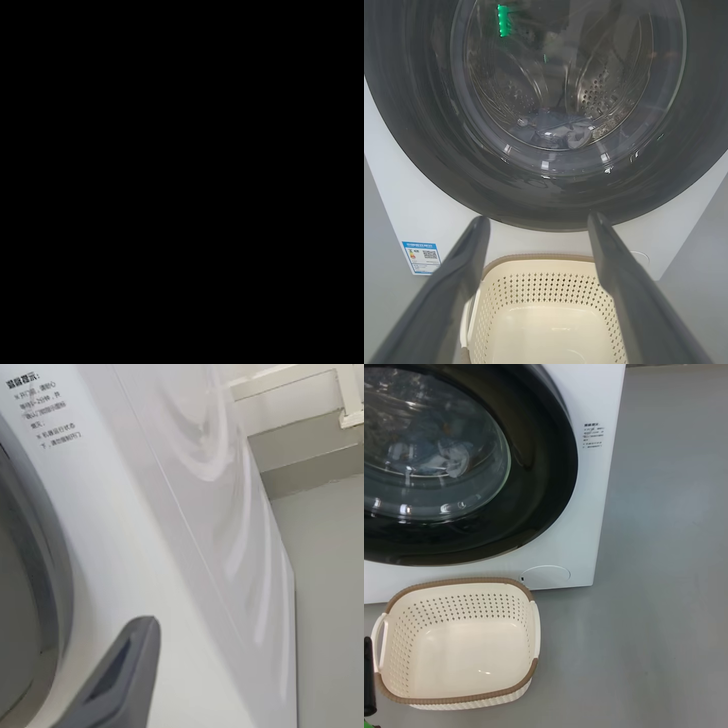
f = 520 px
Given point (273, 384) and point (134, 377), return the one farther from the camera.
point (273, 384)

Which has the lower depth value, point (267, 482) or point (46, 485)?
point (46, 485)

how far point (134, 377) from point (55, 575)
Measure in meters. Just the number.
0.149

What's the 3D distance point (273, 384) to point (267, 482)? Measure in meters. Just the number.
0.191

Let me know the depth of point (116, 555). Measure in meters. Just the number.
0.373

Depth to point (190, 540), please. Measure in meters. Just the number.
0.405

